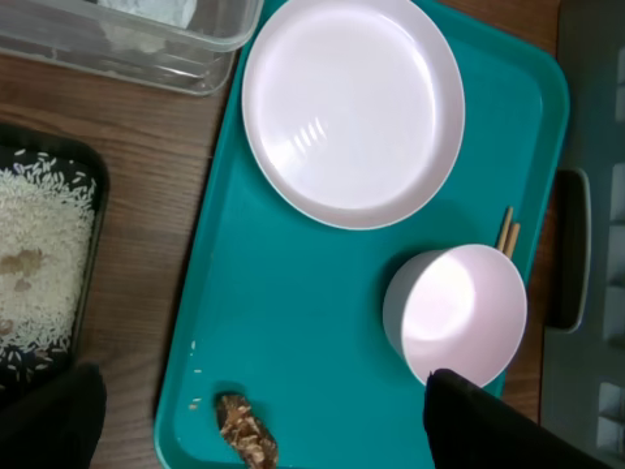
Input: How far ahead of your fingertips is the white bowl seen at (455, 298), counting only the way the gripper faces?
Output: 24 cm.
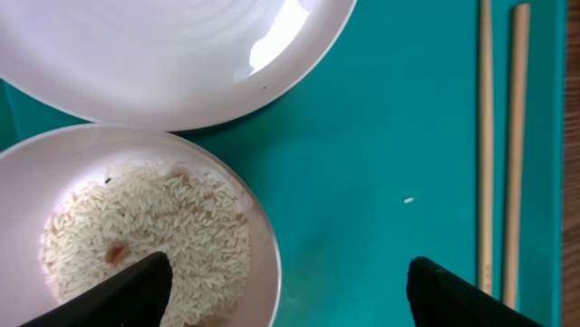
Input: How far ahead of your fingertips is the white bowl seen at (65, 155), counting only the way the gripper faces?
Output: 4 cm.
